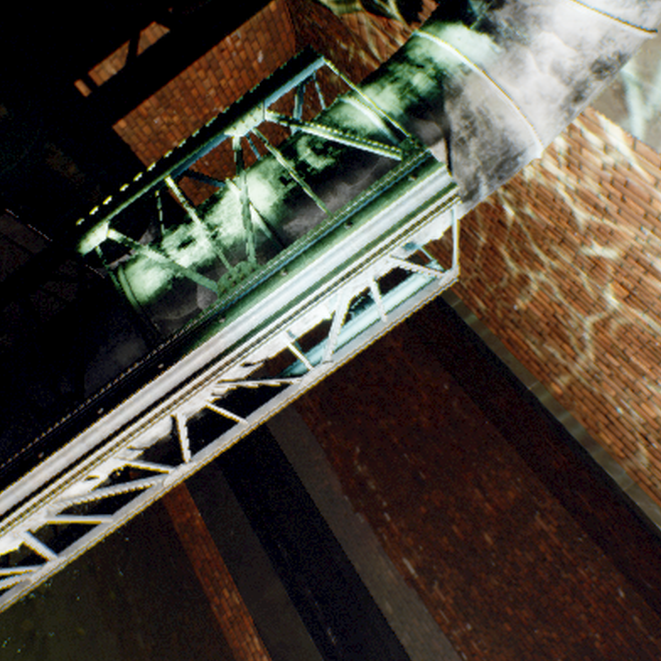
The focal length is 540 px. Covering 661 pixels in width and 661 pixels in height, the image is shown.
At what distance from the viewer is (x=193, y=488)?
951cm

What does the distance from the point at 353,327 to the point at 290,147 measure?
0.80 m

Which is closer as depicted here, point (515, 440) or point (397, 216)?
point (397, 216)

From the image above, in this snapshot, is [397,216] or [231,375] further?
[231,375]

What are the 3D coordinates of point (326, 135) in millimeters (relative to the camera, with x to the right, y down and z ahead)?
(-23, -618, 1682)

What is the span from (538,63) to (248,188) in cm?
96

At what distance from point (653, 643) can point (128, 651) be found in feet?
27.5

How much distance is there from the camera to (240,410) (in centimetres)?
227

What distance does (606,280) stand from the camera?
4.48m

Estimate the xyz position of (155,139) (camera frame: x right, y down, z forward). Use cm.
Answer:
(-220, -240, 633)

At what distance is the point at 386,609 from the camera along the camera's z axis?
10.6 meters

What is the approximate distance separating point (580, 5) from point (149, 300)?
5.07 feet

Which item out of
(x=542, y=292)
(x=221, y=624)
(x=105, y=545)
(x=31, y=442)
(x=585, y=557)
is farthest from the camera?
(x=585, y=557)

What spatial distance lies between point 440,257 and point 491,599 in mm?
6755

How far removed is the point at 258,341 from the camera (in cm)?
162

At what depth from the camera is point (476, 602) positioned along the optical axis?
34.0ft

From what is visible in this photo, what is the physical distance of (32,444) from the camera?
1537mm

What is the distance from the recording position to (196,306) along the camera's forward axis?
172cm

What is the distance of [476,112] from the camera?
1.75 meters

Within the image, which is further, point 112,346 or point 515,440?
point 515,440

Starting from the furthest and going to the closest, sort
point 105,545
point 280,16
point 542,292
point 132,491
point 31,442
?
1. point 105,545
2. point 280,16
3. point 542,292
4. point 132,491
5. point 31,442

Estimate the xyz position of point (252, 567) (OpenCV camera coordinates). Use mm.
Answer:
(-1347, 3812, 8947)

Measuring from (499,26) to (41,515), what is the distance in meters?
2.09
